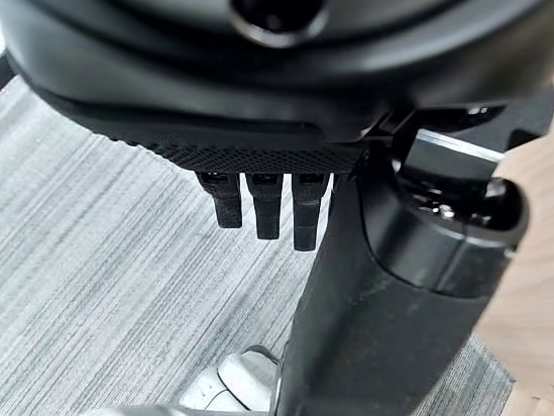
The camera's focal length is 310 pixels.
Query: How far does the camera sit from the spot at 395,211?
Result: 2 inches
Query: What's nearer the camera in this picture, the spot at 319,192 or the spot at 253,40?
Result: The spot at 253,40
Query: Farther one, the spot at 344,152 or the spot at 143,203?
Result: The spot at 143,203
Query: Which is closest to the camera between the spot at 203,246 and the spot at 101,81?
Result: The spot at 101,81
